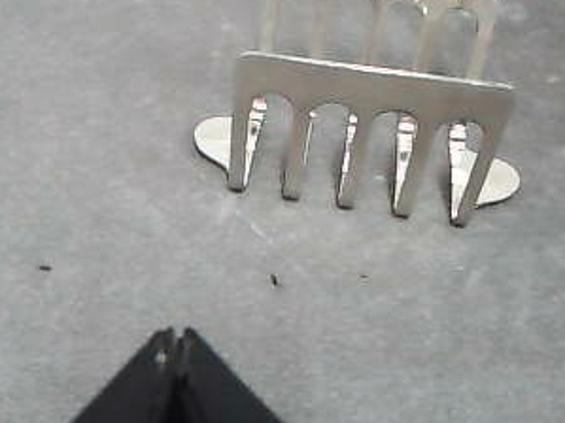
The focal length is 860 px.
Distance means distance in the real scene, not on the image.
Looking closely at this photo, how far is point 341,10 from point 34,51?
0.469 ft

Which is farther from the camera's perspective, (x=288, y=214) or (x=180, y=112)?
(x=180, y=112)

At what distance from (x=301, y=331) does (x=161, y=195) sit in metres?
0.072

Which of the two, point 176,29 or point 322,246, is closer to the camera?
point 322,246

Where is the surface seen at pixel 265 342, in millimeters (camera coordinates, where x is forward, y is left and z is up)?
(247, 5, -37)

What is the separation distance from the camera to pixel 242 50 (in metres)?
0.368

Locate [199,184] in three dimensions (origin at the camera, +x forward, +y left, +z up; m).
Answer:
(0.297, 0.029, 0.010)

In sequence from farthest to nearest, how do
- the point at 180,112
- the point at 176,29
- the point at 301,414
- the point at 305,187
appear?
1. the point at 176,29
2. the point at 180,112
3. the point at 305,187
4. the point at 301,414

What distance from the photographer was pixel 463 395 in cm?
24.3

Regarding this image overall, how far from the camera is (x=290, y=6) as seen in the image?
0.400 m

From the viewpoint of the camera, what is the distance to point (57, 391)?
226 mm

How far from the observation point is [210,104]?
1.098 feet

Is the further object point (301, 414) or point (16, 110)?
point (16, 110)

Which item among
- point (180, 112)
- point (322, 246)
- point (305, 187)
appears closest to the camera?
point (322, 246)

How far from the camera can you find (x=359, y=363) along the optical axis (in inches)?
9.69

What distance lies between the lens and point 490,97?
26.5cm

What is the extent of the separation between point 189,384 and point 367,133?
18.3 cm

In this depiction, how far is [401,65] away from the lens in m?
0.372

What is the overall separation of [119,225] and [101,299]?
0.033m

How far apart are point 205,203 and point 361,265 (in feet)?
0.185

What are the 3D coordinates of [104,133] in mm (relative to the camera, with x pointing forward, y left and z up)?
(314, 66, 29)

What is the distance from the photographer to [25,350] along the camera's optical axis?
0.235 metres

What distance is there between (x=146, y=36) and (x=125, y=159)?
0.088 meters
